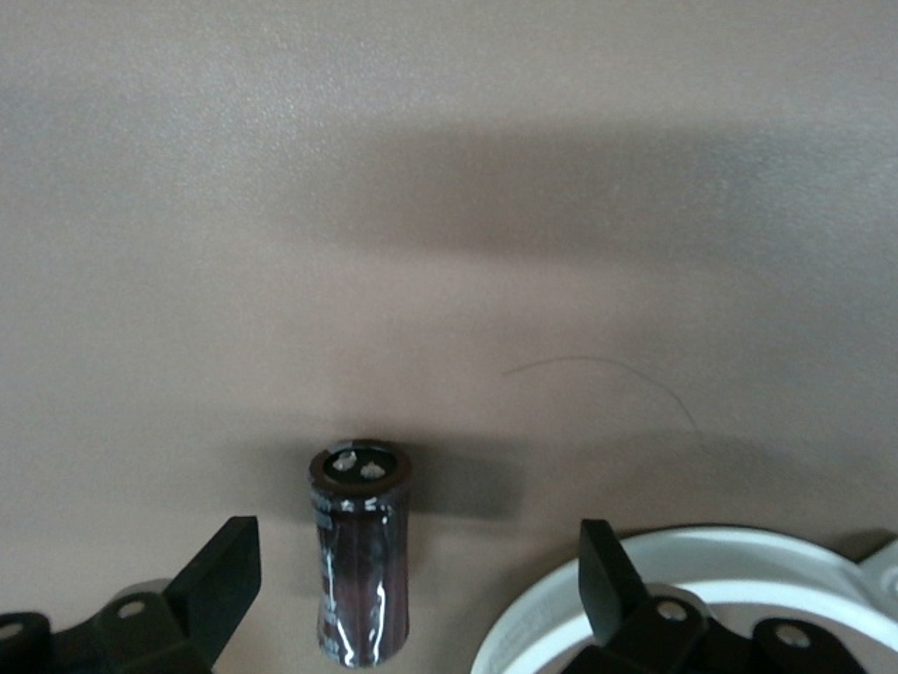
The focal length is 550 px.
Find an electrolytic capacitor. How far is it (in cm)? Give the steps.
Location: (359, 551)
Endpoints: (320, 553), (407, 553)
Span in pixels = 407 - 320 = 87 px
Physical span ≈ 2.5 cm
Distance from the camera = focal length × physical span / span in pixels = 550 × 2.5 / 87 = 15.8 cm
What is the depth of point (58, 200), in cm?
14.9
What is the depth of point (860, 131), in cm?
13.8
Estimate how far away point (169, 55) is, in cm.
13.7
